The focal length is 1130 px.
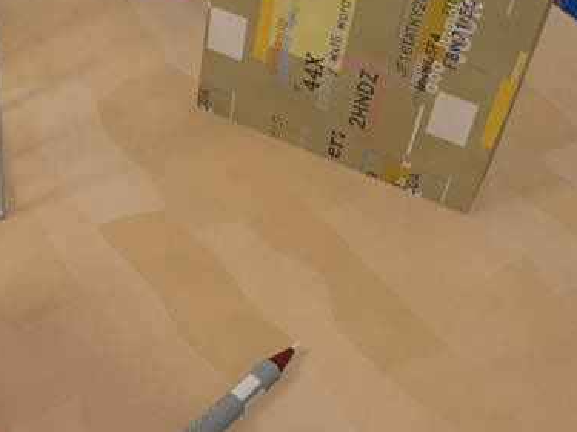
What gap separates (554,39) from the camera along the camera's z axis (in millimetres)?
921

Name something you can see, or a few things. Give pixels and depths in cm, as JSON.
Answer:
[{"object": "marker", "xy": [223, 412], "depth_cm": 62.6}]

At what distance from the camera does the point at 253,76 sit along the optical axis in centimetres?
76.9

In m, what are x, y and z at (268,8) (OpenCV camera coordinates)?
(-0.013, -0.133, 0.726)

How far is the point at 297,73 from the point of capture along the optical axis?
0.75 metres

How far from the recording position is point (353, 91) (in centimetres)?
74.3

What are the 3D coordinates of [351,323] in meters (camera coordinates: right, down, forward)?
(0.038, 0.066, 0.699)

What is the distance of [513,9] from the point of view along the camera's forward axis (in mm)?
657

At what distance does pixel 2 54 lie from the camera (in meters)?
0.82

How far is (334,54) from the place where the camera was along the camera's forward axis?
72.9 centimetres

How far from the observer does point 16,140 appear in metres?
0.76
